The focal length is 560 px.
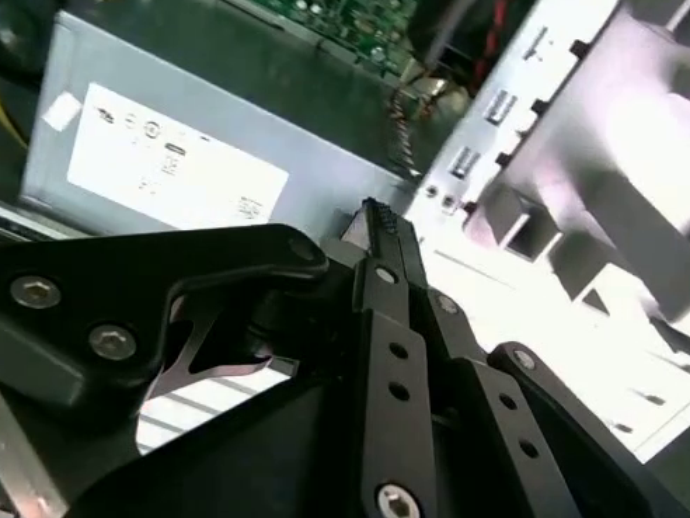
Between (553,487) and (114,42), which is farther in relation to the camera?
(114,42)

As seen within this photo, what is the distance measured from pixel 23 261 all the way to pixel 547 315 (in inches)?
16.20

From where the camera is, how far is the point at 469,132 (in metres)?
0.191

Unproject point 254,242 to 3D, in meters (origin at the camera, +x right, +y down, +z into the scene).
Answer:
(-0.018, -0.003, 0.113)

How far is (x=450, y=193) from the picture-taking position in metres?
0.202

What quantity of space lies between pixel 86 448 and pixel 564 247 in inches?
14.86

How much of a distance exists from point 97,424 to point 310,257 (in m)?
0.056

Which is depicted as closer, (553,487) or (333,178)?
(553,487)

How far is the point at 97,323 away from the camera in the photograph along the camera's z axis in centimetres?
7.7

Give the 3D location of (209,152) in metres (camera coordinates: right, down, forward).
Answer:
(-0.051, -0.041, 0.212)

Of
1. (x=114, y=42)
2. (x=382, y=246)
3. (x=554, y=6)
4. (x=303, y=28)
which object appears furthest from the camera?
(x=303, y=28)

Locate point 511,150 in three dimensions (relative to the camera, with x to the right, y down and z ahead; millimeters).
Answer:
(109, -71, 368)

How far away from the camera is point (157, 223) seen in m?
0.227

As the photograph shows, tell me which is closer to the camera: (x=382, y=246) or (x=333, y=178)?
(x=382, y=246)

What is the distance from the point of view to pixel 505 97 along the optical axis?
0.183m

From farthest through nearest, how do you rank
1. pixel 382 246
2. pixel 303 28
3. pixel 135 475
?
pixel 303 28
pixel 382 246
pixel 135 475

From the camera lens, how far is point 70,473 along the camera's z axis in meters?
0.068

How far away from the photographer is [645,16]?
30.6 cm

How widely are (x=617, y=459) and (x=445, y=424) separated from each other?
0.032 meters

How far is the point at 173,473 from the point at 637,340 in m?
0.460

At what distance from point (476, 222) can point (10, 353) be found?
350 mm

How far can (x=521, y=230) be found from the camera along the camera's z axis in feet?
1.245

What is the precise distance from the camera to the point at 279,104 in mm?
217
